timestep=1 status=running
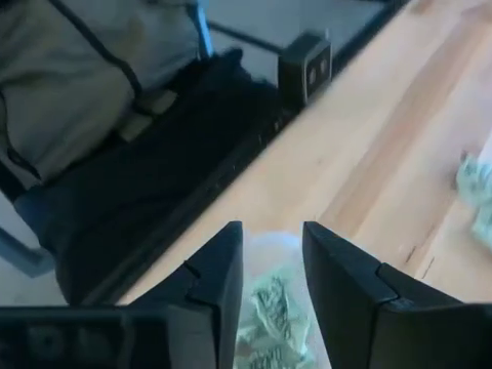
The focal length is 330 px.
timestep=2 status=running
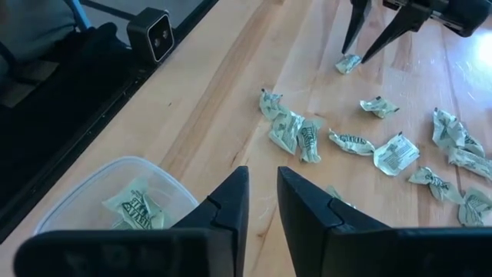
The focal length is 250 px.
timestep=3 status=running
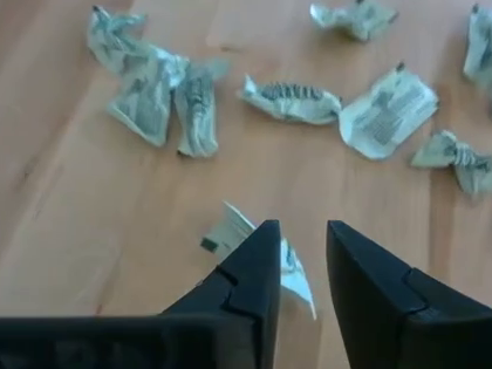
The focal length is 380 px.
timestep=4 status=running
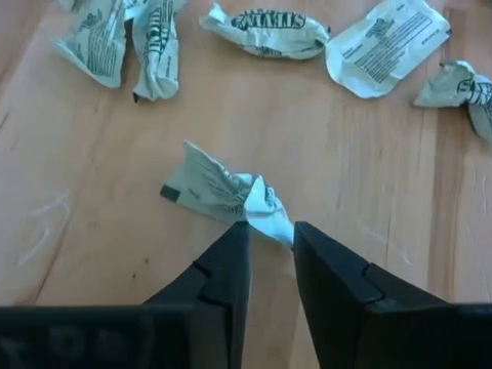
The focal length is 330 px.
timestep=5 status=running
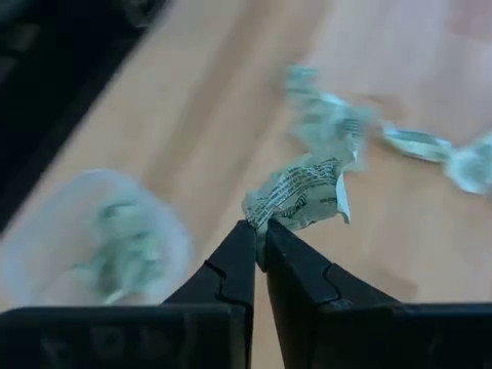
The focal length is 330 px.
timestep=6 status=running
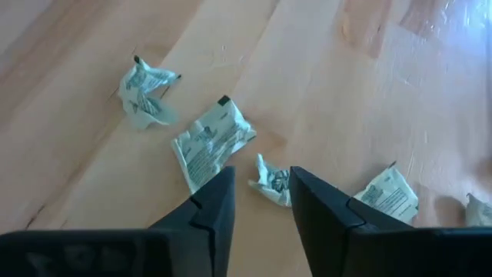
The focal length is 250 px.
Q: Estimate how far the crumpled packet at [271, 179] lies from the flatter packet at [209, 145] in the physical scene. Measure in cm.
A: distance from the flatter packet at [209, 145] to the crumpled packet at [271, 179] is roughly 3.7 centimeters
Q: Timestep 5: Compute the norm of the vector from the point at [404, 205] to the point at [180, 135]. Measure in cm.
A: The point at [404, 205] and the point at [180, 135] are 17.1 centimeters apart.
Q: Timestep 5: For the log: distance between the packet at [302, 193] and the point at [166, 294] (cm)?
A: Taking depth into account, the packet at [302, 193] and the point at [166, 294] are 14.2 centimeters apart.
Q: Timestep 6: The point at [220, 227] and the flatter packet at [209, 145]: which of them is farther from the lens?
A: Of the two, the point at [220, 227] and the flatter packet at [209, 145], the farther is the flatter packet at [209, 145].
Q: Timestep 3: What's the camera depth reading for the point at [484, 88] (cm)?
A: Looking through the camera, the point at [484, 88] is about 20.6 centimeters away.
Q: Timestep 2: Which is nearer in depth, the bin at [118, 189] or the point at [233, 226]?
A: Of the point at [233, 226] and the bin at [118, 189], the one nearer the lens is the point at [233, 226].
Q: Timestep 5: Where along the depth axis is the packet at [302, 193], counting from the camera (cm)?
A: The picture puts the packet at [302, 193] at a depth of 11.5 centimeters.
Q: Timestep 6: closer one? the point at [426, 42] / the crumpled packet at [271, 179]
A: Between the point at [426, 42] and the crumpled packet at [271, 179], the one closer to the camera is the crumpled packet at [271, 179].
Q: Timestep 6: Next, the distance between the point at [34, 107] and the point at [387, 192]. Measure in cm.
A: In the real scene, the point at [34, 107] and the point at [387, 192] are separated by 20.2 centimeters, point to point.
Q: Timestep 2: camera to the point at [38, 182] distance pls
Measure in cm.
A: The estimated depth of the point at [38, 182] from the camera is 21.4 centimeters.
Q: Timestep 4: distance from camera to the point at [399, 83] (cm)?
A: The point at [399, 83] is at a depth of 14.1 centimeters.
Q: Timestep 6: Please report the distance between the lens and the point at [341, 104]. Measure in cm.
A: The point at [341, 104] sits 16.9 centimeters from the camera.
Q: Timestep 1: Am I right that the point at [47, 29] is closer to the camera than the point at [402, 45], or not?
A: No.
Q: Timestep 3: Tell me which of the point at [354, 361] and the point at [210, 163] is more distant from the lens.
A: As for the point at [354, 361] and the point at [210, 163], the farther away is the point at [210, 163].
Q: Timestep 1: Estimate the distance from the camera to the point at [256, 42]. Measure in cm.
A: The estimated depth of the point at [256, 42] from the camera is 178.0 centimeters.
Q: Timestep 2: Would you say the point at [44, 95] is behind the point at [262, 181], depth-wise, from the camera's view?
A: Yes.
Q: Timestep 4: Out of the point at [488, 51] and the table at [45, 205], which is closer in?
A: Looking at the point at [488, 51] and the table at [45, 205], the camera sits closer to the table at [45, 205].
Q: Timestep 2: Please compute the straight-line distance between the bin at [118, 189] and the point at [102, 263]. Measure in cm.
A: The bin at [118, 189] and the point at [102, 263] are 17.8 centimeters apart.
